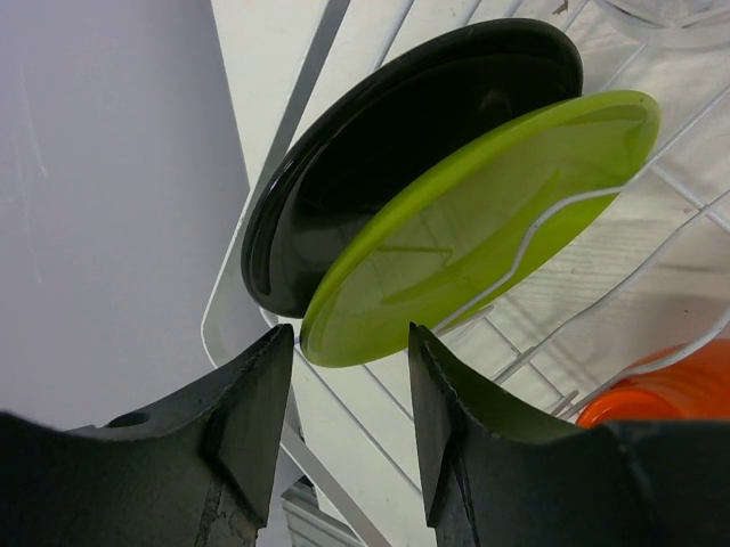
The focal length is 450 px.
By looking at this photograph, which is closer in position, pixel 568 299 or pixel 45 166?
pixel 568 299

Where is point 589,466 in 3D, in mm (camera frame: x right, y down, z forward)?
(18, 15, 36)

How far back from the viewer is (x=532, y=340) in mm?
255

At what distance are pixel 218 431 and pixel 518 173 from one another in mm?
109

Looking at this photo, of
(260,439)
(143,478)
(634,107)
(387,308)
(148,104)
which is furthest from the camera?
(148,104)

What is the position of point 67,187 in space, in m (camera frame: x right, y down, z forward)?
(-0.199, -0.059, 0.287)

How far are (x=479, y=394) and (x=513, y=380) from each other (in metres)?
0.201

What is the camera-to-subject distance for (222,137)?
36.6cm

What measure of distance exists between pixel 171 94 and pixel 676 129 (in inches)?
12.80

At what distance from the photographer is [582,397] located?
0.249m

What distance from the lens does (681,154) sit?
0.184 m

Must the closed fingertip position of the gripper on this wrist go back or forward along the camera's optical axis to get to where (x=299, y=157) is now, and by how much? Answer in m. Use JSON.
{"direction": "back", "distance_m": 0.021}

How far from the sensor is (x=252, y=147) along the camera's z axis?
0.334m

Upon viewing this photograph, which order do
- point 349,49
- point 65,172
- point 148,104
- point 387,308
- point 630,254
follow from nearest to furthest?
point 387,308 → point 630,254 → point 349,49 → point 65,172 → point 148,104

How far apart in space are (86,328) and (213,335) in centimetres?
12.8

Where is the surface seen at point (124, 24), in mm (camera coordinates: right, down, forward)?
(-170, -174, 302)

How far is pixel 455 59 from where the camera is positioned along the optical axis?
12.2cm

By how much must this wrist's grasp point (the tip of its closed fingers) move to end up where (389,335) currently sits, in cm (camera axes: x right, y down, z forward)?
(1.5, 0.0, 3.7)

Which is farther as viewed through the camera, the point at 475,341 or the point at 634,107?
the point at 475,341

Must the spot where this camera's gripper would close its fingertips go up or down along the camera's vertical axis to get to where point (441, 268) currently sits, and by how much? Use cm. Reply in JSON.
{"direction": "up", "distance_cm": 2.8}

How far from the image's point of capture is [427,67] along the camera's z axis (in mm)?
120

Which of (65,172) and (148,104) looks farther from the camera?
(148,104)

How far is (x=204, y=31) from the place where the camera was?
336 mm

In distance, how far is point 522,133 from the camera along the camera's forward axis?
11.1 centimetres

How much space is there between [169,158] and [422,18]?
0.217m

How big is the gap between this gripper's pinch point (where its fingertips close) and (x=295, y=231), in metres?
0.047
